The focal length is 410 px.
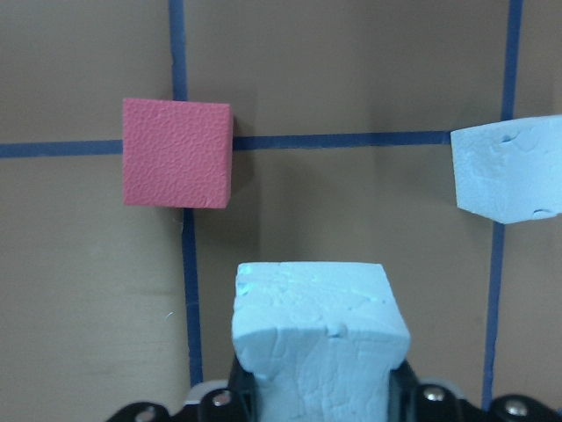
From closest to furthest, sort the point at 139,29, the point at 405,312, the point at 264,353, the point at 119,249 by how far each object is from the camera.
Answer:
the point at 264,353 < the point at 139,29 < the point at 119,249 < the point at 405,312

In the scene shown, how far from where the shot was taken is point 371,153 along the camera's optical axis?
30.6 centimetres

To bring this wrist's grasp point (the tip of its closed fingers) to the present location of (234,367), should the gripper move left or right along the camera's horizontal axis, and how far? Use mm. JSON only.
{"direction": "left", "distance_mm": 28}

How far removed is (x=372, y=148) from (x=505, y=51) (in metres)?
0.122

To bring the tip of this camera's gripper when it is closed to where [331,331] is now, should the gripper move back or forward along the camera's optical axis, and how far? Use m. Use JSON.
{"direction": "back", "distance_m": 0.033}

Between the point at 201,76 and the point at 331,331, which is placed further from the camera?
the point at 201,76

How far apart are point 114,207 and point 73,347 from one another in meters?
0.113

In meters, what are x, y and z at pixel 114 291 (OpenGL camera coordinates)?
(-0.126, -0.059, -0.303)

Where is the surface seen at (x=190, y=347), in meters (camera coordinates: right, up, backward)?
(-0.072, -0.104, -0.315)

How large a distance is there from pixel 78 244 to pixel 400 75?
10.46 inches

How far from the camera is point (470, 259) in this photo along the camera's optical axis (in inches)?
12.85

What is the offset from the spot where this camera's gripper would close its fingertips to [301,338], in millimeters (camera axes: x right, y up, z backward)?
(-7, 19, 34)

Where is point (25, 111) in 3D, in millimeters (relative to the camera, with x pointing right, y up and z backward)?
(-177, 70, -279)

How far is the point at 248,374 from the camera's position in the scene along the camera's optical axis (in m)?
0.129

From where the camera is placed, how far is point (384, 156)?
0.307 metres

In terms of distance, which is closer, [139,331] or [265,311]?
[265,311]

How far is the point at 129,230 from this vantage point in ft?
0.976

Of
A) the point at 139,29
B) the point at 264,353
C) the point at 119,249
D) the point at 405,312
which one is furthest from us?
the point at 405,312

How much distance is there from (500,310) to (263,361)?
0.923 ft

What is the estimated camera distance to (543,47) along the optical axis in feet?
1.002

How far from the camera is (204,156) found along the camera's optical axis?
0.235 m

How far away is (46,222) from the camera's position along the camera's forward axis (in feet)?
0.955

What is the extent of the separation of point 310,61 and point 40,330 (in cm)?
28.0

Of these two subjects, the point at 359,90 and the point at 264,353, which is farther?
the point at 359,90

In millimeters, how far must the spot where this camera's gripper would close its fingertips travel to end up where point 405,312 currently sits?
189

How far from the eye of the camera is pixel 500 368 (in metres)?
0.344

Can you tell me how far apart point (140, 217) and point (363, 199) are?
0.167 meters
